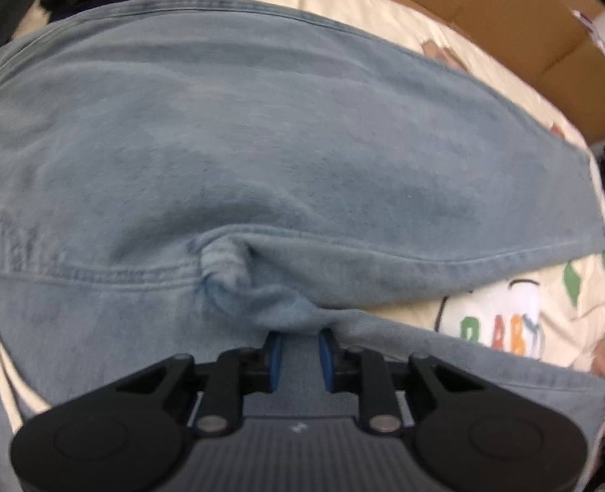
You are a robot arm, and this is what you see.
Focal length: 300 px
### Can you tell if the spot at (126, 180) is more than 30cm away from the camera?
No.

